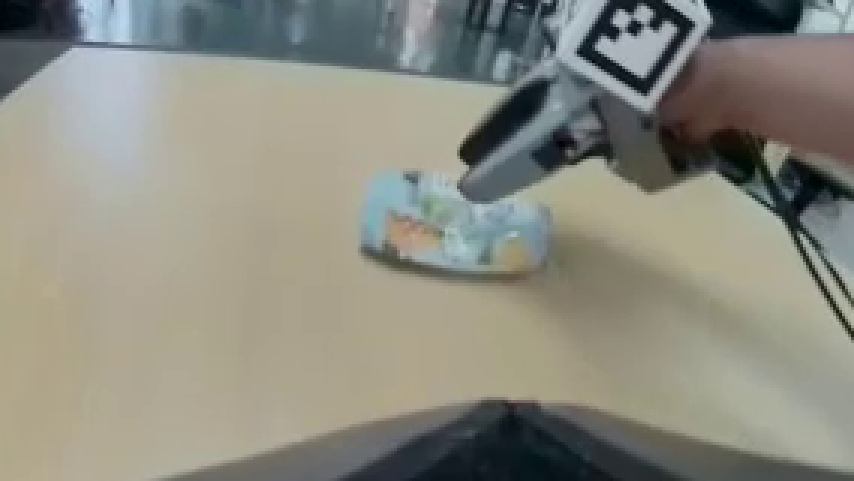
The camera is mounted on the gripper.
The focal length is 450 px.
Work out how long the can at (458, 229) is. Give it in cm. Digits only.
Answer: 14.2
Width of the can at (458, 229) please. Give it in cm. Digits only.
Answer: 5.7
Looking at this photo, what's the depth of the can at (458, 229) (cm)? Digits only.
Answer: 32.5
